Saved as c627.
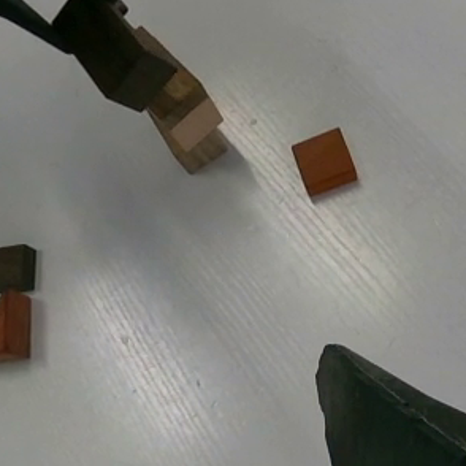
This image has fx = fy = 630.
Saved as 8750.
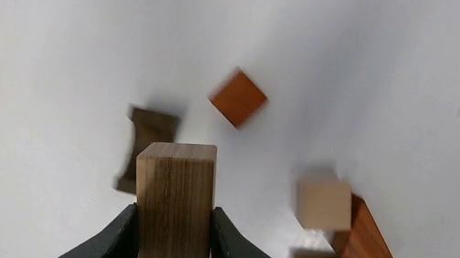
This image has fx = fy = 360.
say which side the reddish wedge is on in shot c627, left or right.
Left.
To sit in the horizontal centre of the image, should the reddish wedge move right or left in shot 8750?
Left.
